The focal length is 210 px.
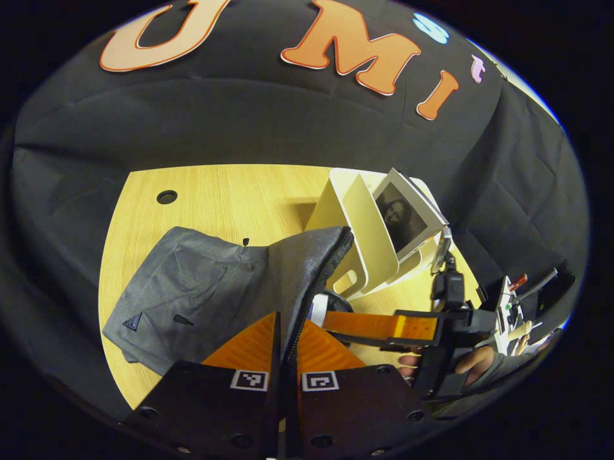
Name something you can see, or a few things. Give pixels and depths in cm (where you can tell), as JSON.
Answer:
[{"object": "wooden table", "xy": [219, 191], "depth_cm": 50.4}, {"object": "grey schoolbag", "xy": [193, 294], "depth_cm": 28.6}, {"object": "white bookshelf", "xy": [361, 236]}]

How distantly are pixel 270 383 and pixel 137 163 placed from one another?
658mm

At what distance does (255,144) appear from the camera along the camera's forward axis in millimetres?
535

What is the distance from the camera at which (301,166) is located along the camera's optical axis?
27.44 inches

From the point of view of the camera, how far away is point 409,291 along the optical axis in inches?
19.76

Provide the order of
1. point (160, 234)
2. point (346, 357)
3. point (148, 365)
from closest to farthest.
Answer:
point (346, 357) < point (148, 365) < point (160, 234)

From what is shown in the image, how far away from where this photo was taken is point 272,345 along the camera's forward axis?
0.301ft

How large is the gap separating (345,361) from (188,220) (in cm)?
45.6

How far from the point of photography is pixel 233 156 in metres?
0.552

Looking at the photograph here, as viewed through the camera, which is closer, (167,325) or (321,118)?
(167,325)

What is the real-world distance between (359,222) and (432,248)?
19.7 centimetres

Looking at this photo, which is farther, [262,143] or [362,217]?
[262,143]

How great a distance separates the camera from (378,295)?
1.510 ft

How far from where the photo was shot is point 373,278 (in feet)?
1.322

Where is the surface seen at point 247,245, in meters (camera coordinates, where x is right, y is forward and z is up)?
(-0.128, 0.425, -0.038)

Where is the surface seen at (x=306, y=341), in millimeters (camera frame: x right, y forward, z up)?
(2, 99, -71)

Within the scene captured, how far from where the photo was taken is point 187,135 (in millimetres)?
417

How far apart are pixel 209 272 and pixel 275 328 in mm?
261
